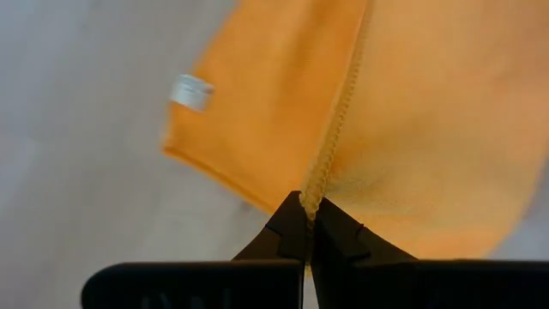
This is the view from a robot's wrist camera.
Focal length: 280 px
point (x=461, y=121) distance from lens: 18 cm
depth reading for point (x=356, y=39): 18 cm
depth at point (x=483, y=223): 18 cm
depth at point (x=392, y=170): 18 cm
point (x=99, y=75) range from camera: 19 cm
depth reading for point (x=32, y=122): 19 cm
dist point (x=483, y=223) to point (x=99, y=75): 28 cm
